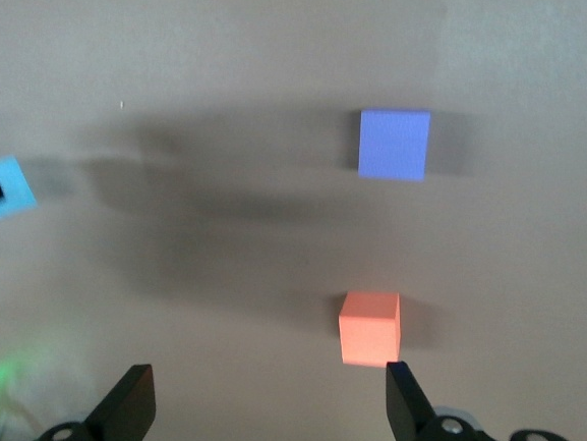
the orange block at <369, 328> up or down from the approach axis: Down
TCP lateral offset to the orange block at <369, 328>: Right: 9.3 cm
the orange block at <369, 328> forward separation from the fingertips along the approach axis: 25.7 cm
